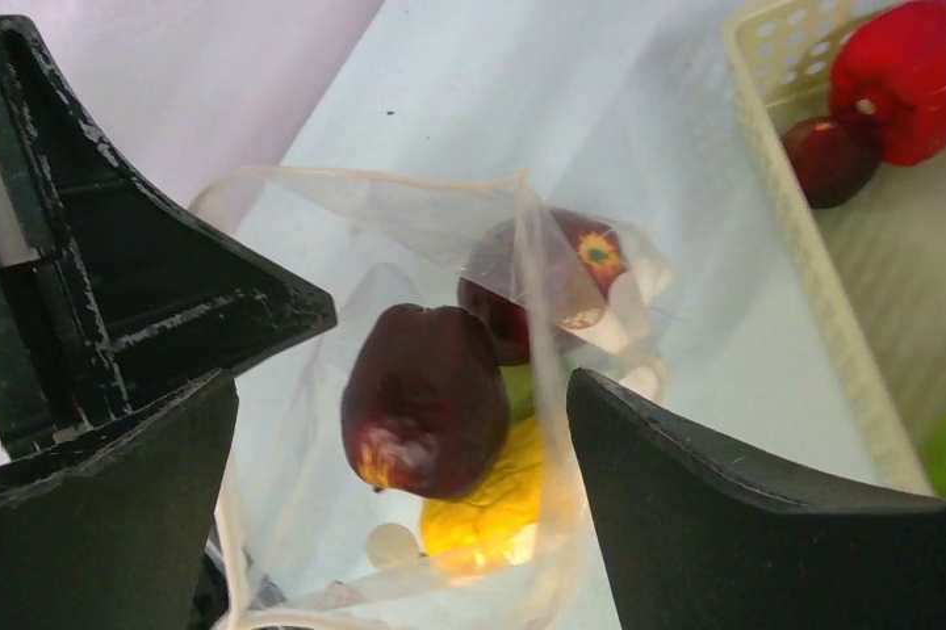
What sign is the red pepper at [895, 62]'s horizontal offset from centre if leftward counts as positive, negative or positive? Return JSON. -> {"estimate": "negative"}
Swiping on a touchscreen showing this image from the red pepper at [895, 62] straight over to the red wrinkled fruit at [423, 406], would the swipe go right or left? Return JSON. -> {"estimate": "left"}
